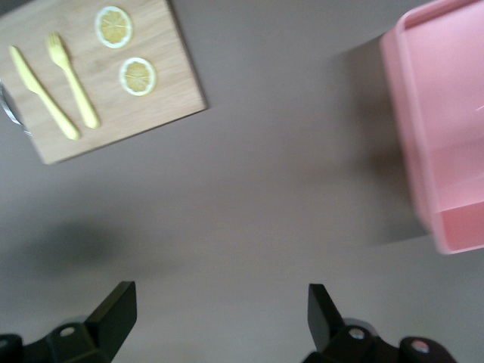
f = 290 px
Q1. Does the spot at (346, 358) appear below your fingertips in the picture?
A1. yes

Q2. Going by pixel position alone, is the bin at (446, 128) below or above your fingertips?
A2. above

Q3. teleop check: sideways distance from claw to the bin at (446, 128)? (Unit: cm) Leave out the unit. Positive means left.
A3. -32.3

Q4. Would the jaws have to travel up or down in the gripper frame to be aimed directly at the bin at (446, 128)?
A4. up

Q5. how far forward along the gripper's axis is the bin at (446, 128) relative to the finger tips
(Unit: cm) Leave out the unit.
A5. 29.1

